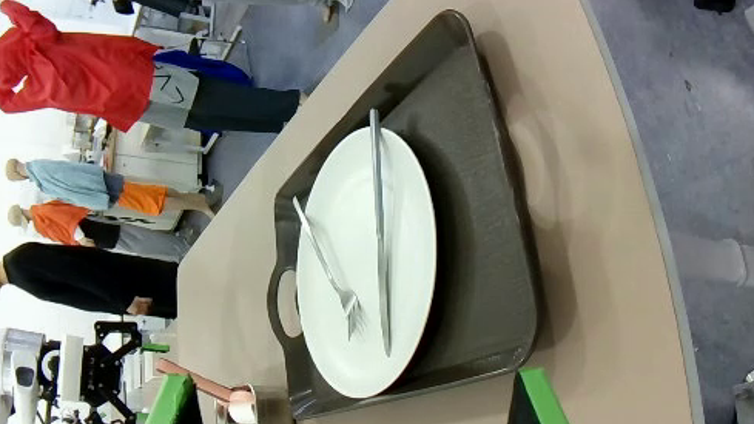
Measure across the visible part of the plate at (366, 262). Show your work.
True span: about 25.4 cm
Opposite edges: (363, 128), (368, 397)
Span in pixels = sqrt((368 - 363)^2 + (397 - 128)^2) = 269 px
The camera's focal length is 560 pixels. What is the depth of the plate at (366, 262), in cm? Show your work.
Distance from the camera = focal length * true span / span in pixels = 560 * 25.4 / 269 = 52.9 cm
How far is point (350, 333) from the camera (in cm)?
54.3
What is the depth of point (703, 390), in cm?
95.2
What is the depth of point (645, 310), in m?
0.293
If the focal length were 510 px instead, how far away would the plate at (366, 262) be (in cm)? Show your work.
Distance from the camera = focal length * true span / span in pixels = 510 * 25.4 / 269 = 48.2 cm
